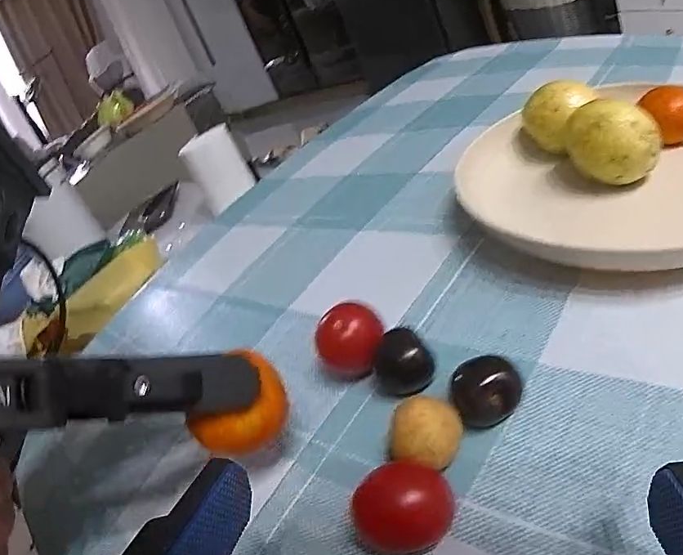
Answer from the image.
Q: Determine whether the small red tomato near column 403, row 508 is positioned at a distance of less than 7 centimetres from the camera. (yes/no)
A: no
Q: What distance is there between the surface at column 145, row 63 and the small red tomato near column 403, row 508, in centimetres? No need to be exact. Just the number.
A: 412
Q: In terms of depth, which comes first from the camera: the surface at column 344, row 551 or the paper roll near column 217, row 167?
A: surface at column 344, row 551
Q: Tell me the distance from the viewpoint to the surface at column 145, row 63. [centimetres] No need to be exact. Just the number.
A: 350
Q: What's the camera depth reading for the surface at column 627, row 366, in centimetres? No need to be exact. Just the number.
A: 16
